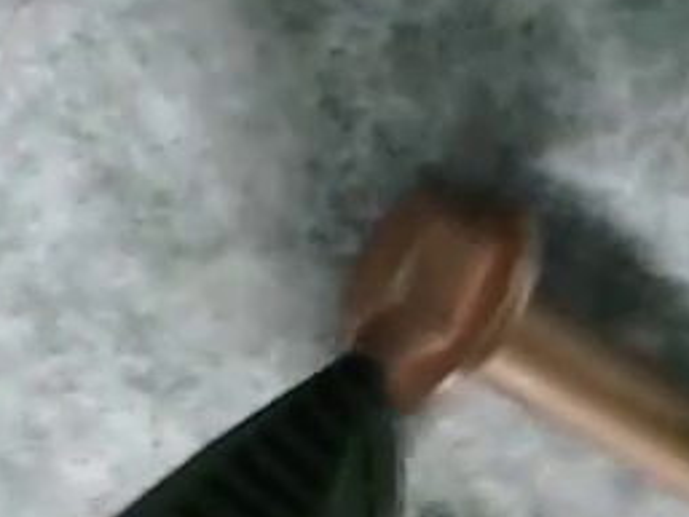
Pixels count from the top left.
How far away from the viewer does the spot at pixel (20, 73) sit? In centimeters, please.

10.3

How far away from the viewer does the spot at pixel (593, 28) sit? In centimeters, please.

9.7

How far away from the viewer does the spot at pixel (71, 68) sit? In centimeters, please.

10.2

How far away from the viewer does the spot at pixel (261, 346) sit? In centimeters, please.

11.3

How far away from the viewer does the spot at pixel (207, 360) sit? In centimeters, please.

11.5

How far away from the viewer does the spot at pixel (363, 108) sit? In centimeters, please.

10.1

